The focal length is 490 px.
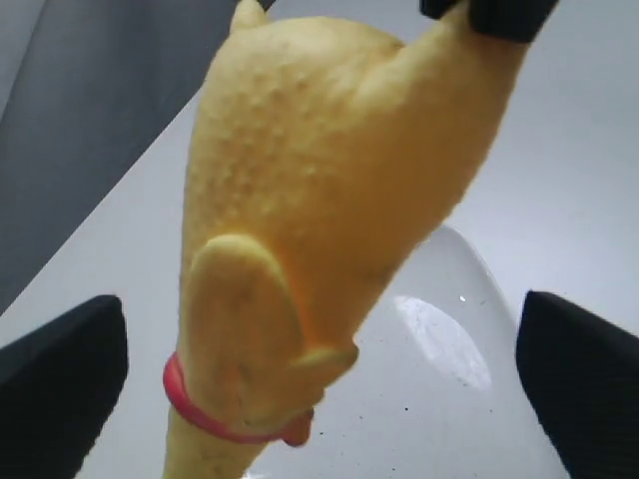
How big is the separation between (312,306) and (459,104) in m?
0.051

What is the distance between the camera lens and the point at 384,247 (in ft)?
0.337

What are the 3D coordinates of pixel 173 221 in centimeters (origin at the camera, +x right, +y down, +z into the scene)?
(-14.2, 0.4, 48.4)

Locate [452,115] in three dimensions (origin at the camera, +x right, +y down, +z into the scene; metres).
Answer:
(0.027, -0.020, 0.097)

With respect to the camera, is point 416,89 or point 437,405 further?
point 437,405

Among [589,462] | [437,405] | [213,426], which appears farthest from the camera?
[437,405]

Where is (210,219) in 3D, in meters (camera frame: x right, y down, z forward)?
(-0.023, 0.000, 0.103)

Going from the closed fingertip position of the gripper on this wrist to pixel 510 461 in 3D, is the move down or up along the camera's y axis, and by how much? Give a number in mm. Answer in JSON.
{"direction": "down", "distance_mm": 98}

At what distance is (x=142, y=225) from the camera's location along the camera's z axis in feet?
1.635

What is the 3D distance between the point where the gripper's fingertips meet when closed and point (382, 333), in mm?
221

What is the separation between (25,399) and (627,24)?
496 millimetres

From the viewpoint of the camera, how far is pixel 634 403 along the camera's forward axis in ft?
0.251

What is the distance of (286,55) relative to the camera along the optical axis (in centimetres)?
9.9

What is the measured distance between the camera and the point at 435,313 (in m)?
0.326

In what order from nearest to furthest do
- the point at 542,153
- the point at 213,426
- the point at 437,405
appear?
the point at 213,426 < the point at 437,405 < the point at 542,153

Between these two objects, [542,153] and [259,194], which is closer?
[259,194]

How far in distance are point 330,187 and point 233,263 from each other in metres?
0.025

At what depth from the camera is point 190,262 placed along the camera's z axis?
106 millimetres

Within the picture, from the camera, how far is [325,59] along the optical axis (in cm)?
9.8

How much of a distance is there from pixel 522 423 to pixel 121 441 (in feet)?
0.891

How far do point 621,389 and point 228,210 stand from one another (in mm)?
77

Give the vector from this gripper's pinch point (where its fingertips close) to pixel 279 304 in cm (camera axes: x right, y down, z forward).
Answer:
(-0.9, -1.4, -2.0)

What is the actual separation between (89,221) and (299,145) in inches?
19.69

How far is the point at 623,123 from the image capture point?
14.31 inches

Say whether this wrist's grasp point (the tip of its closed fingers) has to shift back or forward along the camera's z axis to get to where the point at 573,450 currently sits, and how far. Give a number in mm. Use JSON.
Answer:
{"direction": "back", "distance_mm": 23}

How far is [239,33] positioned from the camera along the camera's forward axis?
0.341 feet
